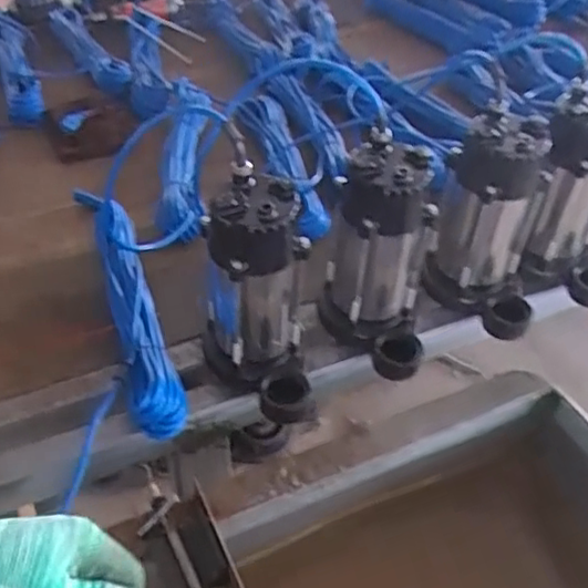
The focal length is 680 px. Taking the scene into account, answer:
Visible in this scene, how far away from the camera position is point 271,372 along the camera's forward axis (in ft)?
2.50

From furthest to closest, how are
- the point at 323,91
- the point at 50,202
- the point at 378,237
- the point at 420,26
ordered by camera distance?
the point at 420,26
the point at 323,91
the point at 50,202
the point at 378,237

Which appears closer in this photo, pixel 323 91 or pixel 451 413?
pixel 451 413

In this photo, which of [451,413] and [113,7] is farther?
[113,7]

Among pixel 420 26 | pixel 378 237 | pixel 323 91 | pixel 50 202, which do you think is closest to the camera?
pixel 378 237

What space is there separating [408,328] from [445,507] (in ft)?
0.71

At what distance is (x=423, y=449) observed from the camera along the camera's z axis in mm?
754

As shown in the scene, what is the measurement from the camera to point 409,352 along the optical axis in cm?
77.2

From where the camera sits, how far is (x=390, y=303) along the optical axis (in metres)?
0.81

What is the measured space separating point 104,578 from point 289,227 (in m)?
0.35

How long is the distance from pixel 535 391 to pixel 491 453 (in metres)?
0.09

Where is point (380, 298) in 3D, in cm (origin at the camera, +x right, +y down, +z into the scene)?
(10.1, 0.5, 80.5)

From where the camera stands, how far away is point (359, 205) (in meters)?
0.71

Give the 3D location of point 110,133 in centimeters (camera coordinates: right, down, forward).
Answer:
(-29.3, -25.6, 106.9)

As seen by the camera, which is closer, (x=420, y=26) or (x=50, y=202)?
(x=50, y=202)

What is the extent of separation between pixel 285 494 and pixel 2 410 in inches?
12.82

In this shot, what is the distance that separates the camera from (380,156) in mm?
707

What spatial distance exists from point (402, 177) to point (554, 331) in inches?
59.22

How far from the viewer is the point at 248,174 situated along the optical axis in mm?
668

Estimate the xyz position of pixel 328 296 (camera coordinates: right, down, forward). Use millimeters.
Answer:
(42, 3, 846)

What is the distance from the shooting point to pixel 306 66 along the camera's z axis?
1.19 meters

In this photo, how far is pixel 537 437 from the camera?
80.7 centimetres

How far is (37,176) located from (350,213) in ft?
1.97
